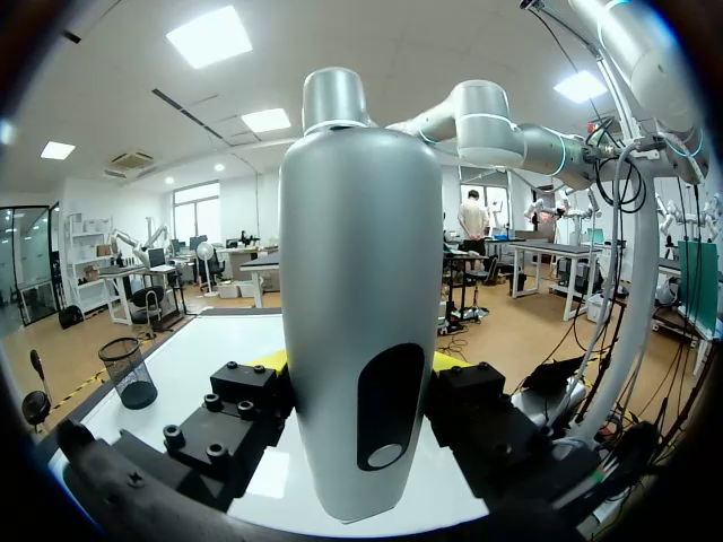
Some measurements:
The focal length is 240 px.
Could you estimate how far the surface at [189, 192] is from the camera (feet)?
Approx. 16.0 ft

the depth at the surface at [415, 85] (feet)?
Approx. 7.0 ft

How much farther from the camera is the surface at [269, 183] than the surface at [286, 439] (feet)?
Approx. 15.5 ft

From where this photo was taken, how far away is the surface at [543, 280] (feet)?
Approx. 10.2 ft

